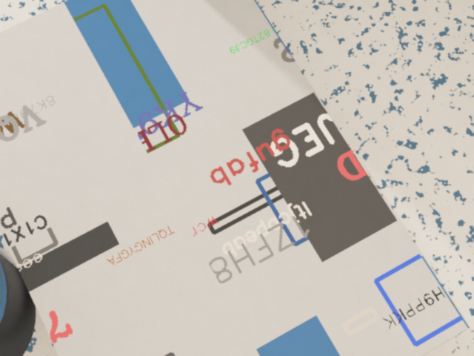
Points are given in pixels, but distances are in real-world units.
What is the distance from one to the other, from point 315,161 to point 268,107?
32 millimetres

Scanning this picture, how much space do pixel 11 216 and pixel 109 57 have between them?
84 millimetres

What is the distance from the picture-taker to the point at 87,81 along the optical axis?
362 mm

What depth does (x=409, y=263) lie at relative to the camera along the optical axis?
12.98 inches

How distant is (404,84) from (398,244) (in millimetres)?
83

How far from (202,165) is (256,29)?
7.0cm

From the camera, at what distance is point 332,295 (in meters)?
0.326

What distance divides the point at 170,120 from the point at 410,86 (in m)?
0.113

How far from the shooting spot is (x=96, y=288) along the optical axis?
329 millimetres

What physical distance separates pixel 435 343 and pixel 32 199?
0.177 meters

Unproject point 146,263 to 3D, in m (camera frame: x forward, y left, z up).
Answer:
(0.332, 0.037, -0.035)

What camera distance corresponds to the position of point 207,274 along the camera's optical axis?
33.0cm

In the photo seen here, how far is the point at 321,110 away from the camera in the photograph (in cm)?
35.4

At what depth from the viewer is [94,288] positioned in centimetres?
32.9

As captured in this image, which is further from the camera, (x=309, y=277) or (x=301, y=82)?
(x=301, y=82)

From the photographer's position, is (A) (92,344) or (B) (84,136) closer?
(A) (92,344)

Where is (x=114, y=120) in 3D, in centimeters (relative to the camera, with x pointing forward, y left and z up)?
(35.5, 5.4, 2.5)

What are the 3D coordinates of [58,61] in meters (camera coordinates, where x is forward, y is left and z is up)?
(0.365, 0.081, 0.053)

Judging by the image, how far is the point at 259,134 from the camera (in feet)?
1.151

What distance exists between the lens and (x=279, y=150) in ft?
1.142

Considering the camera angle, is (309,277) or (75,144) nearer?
(309,277)
